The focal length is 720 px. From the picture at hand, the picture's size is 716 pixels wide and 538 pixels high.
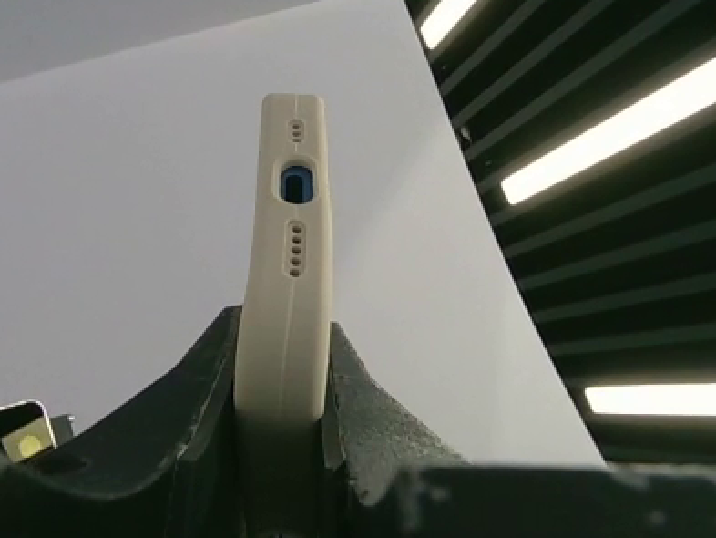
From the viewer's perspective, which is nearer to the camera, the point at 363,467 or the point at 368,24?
the point at 363,467

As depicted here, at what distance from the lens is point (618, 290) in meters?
2.69

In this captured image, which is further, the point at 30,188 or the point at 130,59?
the point at 130,59

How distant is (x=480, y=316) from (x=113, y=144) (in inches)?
20.94

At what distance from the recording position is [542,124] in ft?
9.00

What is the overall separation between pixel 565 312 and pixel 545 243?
0.963 ft

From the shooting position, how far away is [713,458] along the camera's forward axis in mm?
2591

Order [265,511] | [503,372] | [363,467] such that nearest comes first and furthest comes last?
[363,467], [265,511], [503,372]

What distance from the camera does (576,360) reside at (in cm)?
306.7

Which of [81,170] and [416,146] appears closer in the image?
[81,170]

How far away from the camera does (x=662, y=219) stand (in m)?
2.39

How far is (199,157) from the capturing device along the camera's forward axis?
89.7cm

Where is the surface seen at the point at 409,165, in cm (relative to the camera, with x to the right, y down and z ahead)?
(7.0, -14.5, 100.3)

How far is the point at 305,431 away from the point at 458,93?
3150 millimetres

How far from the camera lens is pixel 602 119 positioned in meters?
2.42

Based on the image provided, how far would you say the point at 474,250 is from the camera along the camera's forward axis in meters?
1.01

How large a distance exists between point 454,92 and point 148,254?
2492 mm

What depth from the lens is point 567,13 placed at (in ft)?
7.90

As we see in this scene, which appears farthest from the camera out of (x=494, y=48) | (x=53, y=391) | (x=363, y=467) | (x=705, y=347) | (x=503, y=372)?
(x=494, y=48)

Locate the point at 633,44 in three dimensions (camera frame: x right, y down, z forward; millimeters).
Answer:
(830, -679, 2195)

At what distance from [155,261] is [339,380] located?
0.79m

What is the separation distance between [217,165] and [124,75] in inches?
6.40

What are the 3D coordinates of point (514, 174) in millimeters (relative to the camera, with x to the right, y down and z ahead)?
(622, -380, 2899)
